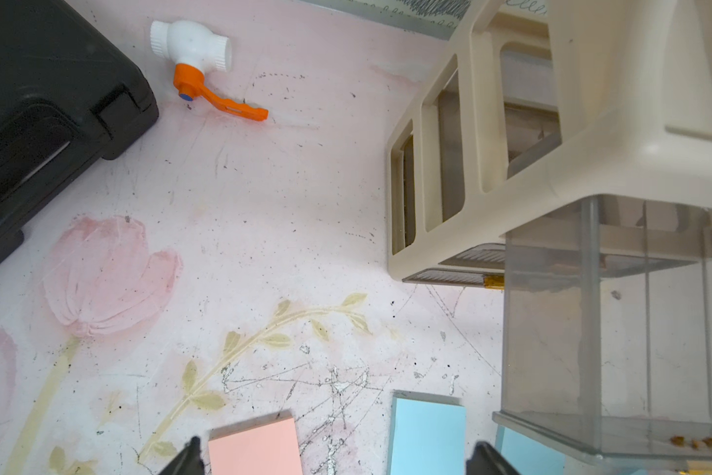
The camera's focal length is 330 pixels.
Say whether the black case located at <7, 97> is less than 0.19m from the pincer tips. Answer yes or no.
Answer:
no
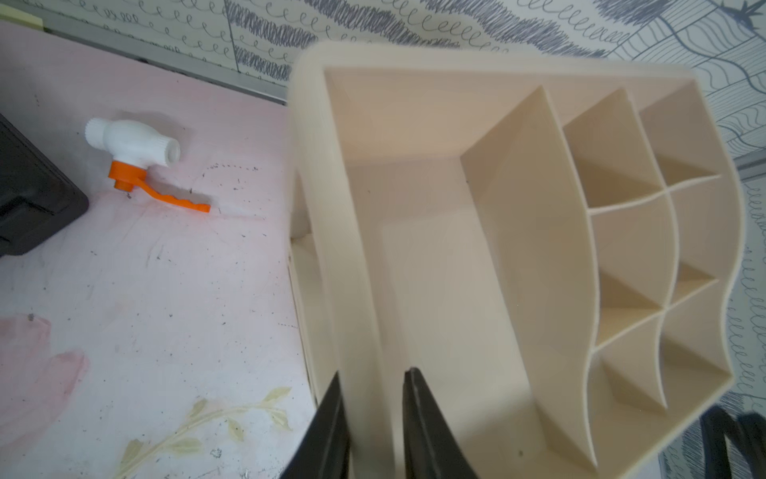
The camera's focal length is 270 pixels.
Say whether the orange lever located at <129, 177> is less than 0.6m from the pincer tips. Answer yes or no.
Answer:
yes
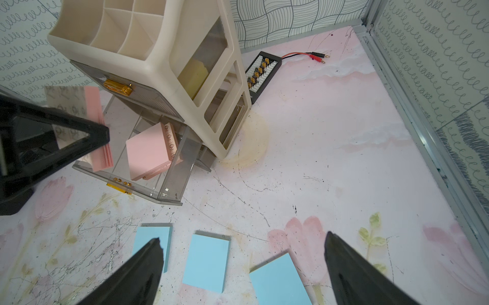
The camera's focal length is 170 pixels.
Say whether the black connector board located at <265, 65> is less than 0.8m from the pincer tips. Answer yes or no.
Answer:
yes
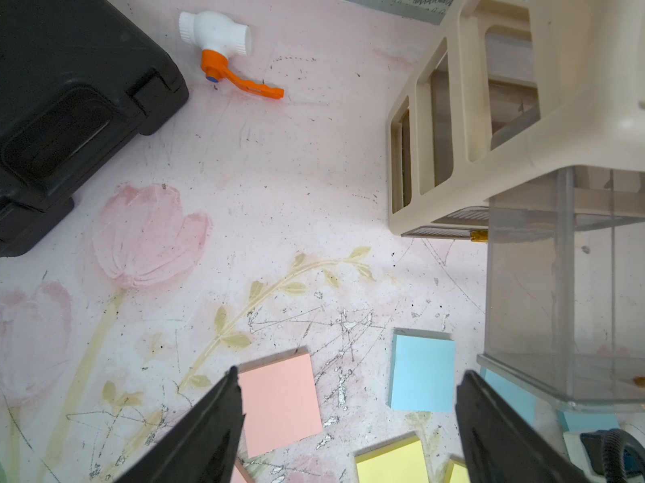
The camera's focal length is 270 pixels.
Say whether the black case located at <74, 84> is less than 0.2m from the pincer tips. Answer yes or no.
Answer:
no
